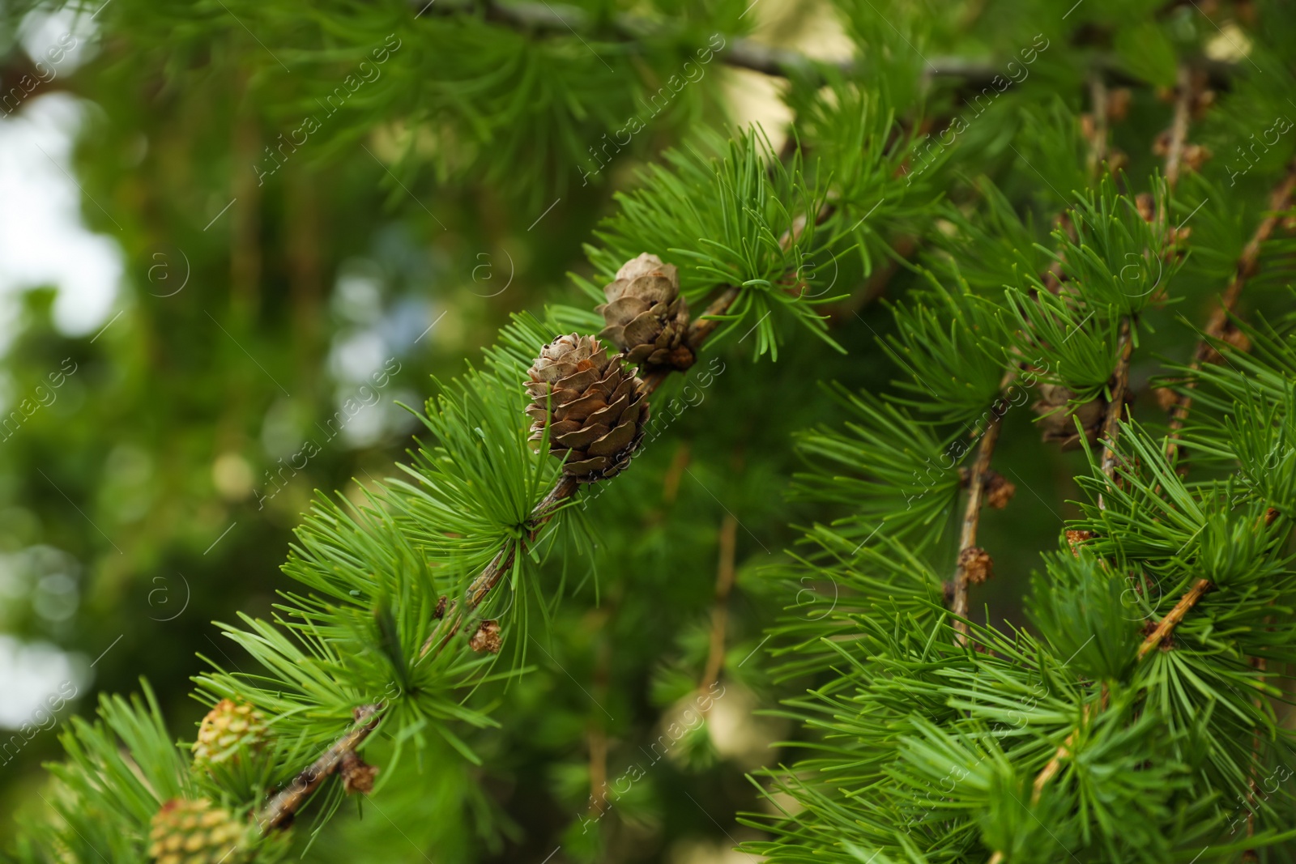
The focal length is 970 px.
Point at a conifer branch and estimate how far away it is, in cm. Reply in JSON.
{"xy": [459, 609], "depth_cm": 19.4}
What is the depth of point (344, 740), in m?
0.185
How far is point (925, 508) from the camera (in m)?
0.245
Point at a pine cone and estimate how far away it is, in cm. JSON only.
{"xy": [586, 407], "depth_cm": 19.5}
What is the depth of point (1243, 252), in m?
0.253
